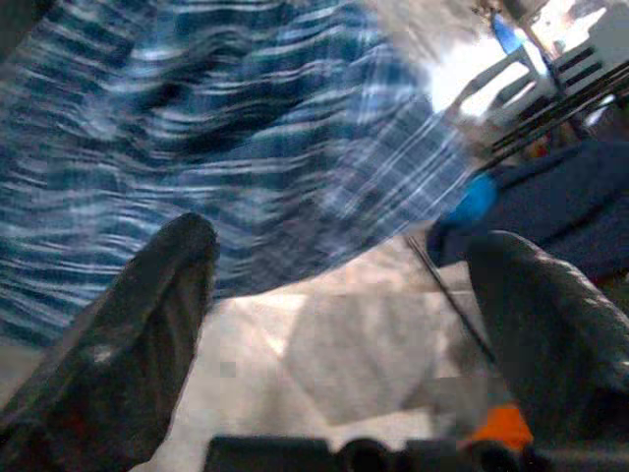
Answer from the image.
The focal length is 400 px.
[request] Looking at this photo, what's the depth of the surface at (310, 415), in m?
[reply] 0.858 m, roughly.
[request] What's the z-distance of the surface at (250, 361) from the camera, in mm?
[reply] 840 mm, roughly.
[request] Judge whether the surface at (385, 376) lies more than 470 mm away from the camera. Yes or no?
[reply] Yes.
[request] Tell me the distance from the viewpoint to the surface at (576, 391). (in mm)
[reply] Somewhere near 62 mm.
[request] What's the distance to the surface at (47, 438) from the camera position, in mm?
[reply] 54 mm from the camera.
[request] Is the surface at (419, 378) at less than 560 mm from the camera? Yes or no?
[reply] No.
